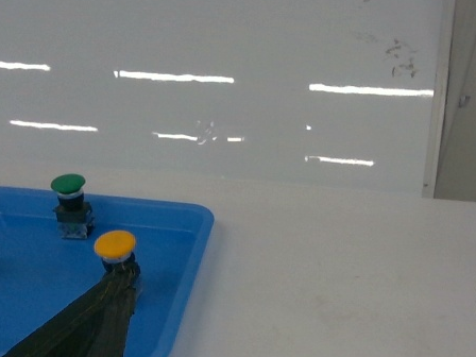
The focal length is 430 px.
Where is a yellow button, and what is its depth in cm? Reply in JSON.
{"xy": [116, 243], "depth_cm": 40.7}
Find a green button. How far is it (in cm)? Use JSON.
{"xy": [68, 184], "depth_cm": 49.3}
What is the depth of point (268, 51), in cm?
67.4
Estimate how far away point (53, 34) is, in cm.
68.8
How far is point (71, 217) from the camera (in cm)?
50.5
